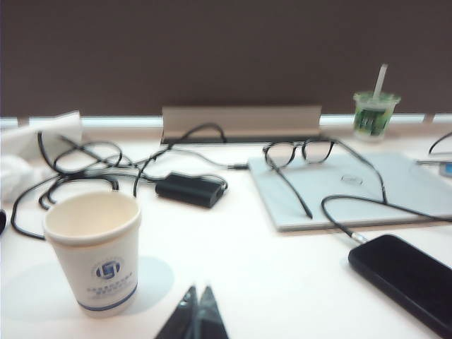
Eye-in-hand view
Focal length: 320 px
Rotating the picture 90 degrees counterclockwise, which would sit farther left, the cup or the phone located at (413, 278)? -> the cup
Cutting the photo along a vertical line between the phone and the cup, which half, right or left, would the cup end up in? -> left
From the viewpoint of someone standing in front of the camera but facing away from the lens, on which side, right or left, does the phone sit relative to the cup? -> right
